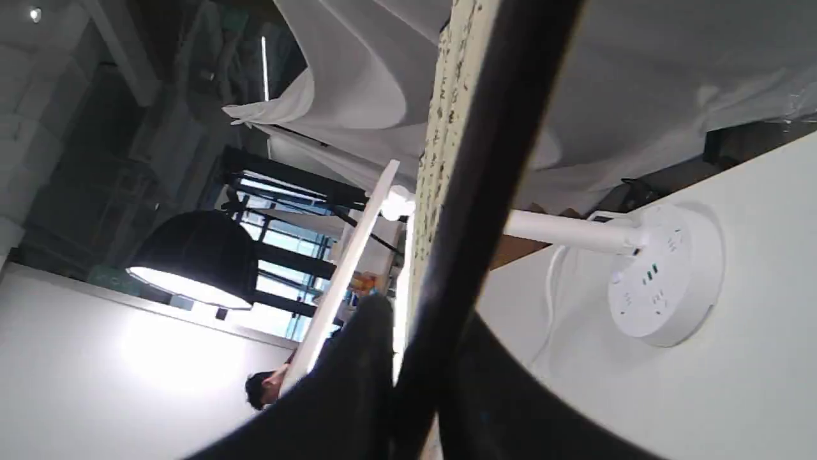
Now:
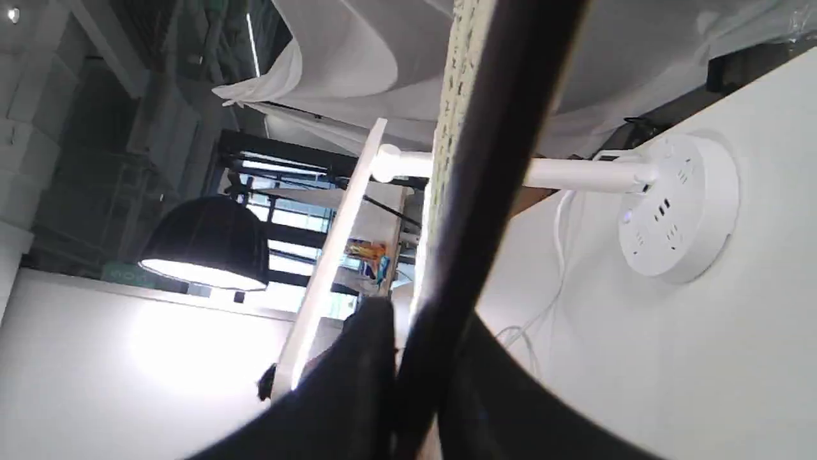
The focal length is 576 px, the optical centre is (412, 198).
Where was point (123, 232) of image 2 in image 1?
[114, 237]
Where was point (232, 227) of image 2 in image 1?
[223, 243]
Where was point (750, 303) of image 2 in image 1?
[725, 373]
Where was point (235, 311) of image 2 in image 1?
[216, 328]
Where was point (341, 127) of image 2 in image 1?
[345, 157]
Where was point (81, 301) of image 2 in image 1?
[63, 303]
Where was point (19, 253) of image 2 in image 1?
[8, 247]
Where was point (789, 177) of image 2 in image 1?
[770, 257]
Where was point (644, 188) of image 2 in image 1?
[635, 251]
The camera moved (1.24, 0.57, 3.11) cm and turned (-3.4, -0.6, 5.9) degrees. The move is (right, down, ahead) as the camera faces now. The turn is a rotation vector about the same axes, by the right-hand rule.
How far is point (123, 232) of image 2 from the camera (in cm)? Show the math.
In image 1: (114, 237)
Lens distortion: small
With the camera's turn undone = (114, 237) rotated by (3.4, 0.6, -5.9) degrees = (126, 233)
Disparity in x = 126 - 123 = 3 px, too small to triangulate
Depth ~ 514.7 cm
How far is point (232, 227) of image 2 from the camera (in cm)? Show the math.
In image 1: (223, 243)
Lens distortion: small
With the camera's turn undone = (223, 243) rotated by (3.4, 0.6, -5.9) degrees = (234, 227)
Disparity in x = 234 - 232 = 2 px, too small to triangulate
Depth ~ 347.2 cm
